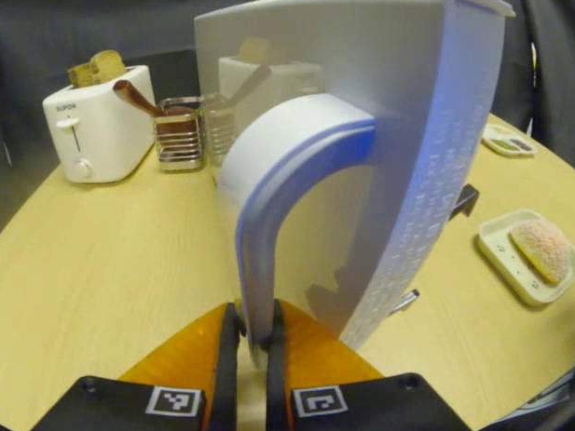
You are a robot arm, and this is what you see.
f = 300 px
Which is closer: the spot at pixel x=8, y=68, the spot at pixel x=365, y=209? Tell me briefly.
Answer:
The spot at pixel x=365, y=209 is closer to the camera.
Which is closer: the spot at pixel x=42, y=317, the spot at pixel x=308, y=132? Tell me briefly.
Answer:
The spot at pixel x=308, y=132 is closer to the camera.
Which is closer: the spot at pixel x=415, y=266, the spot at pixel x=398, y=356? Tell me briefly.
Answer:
The spot at pixel x=415, y=266 is closer to the camera.
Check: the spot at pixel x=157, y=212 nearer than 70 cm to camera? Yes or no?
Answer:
Yes
